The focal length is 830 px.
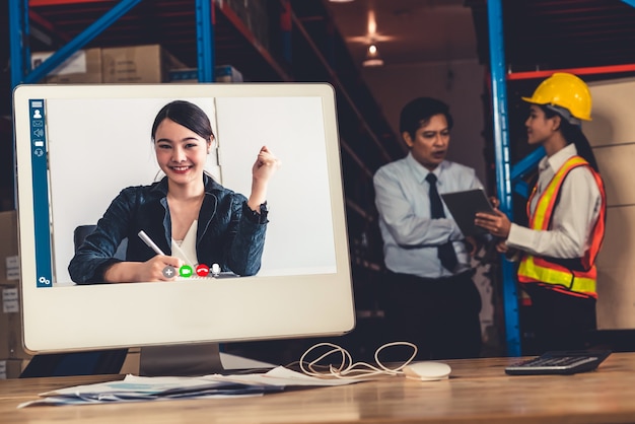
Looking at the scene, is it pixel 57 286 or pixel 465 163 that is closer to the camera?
pixel 57 286

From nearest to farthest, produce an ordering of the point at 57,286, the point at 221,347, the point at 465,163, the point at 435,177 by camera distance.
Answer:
1. the point at 57,286
2. the point at 221,347
3. the point at 435,177
4. the point at 465,163

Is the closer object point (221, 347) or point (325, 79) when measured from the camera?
point (221, 347)

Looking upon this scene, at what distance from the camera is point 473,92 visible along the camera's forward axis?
1076cm

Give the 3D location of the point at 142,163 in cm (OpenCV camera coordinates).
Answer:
(-33, -9, 159)

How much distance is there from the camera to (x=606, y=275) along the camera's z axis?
12.8 feet

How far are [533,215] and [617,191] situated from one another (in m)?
0.59

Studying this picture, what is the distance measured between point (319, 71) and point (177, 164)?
16.3 feet

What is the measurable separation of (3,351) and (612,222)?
275 centimetres

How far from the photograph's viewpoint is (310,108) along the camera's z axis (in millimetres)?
1666

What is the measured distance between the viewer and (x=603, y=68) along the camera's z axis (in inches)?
164

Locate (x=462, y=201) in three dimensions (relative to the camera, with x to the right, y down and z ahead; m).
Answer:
(0.61, -0.04, 3.47)

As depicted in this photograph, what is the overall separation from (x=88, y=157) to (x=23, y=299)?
29 cm

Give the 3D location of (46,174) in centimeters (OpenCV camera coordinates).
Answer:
(-51, -7, 156)

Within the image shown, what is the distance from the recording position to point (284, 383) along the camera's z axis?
1.37 m

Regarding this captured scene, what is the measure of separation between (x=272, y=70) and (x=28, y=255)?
3.42 meters

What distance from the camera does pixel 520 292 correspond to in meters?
4.35

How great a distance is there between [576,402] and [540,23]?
350 cm

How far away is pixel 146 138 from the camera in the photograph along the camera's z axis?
159cm

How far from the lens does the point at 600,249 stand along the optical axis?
3611 mm

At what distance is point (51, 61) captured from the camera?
340 cm

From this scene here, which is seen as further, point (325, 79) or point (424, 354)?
point (325, 79)

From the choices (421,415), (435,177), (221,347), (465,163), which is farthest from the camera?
(465,163)
